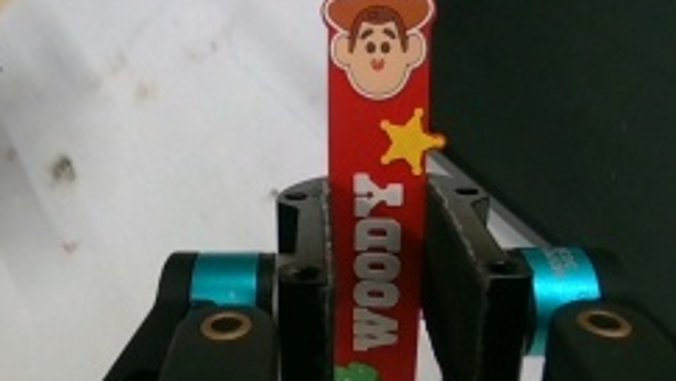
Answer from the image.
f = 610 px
Query: Camera-to-red strap near (379,218) range (inches)? Leave out the unit.
Result: 4.0
Query: In this picture, how far from the camera is the spot at pixel (390,318) (inches)? Leave out the unit.
Result: 4.2
Query: Tell me the distance from the viewpoint to the spot at pixel (201,40). Report lengths in inches. Leave out the unit.
Result: 15.0
Query: How far into the scene is the spot at pixel (438,65), counting from the camera (inches)? Leave out the unit.
Result: 12.5
Query: How far from the camera would you say the spot at pixel (349,346) is (inches)? Leave out the unit.
Result: 4.3
